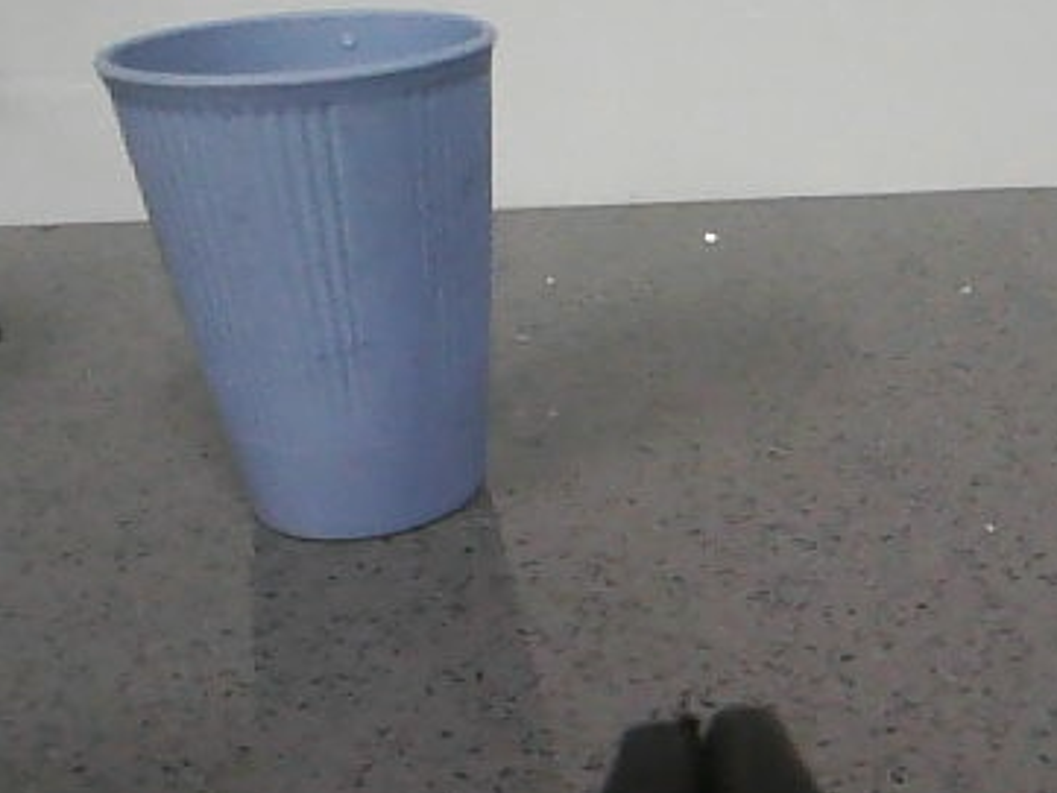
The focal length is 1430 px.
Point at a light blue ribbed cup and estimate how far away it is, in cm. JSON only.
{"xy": [305, 147], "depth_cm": 27.6}
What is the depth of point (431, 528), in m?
0.332
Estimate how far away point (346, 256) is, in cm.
28.9
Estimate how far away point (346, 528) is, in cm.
32.2
